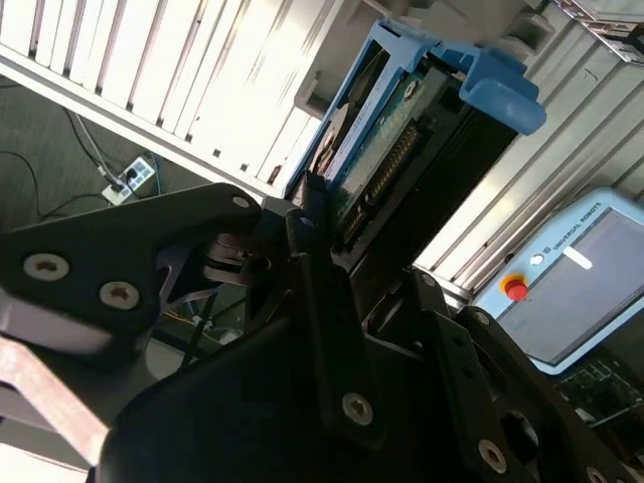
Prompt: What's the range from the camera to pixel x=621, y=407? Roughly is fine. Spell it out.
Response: one hundred ninety centimetres

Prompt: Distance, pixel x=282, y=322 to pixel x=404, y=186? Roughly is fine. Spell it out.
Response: five centimetres

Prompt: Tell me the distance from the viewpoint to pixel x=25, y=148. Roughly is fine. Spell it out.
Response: one hundred forty-three centimetres

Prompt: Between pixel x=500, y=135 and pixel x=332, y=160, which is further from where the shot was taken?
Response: pixel x=332, y=160

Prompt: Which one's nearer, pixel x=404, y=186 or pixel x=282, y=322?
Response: pixel x=282, y=322

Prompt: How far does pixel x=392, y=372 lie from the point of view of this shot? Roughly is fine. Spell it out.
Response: nine centimetres

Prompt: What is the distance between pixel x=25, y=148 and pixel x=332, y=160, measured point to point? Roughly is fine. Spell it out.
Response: one hundred sixty-eight centimetres

